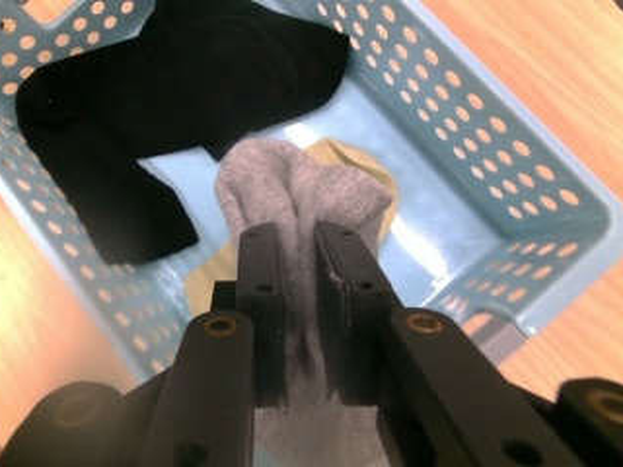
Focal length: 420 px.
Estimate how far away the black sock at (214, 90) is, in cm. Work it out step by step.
True size ≈ 18.7 cm
Endpoints: (63, 191), (316, 23)
Size in pixels = sqrt((316 - 63)^2 + (191 - 23)^2) = 304 px
Depth = focal length * true size / size in pixels = 420 * 18.7 / 304 = 25.8 cm
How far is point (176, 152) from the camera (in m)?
0.284
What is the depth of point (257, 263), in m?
0.091
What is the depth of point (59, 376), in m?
0.288
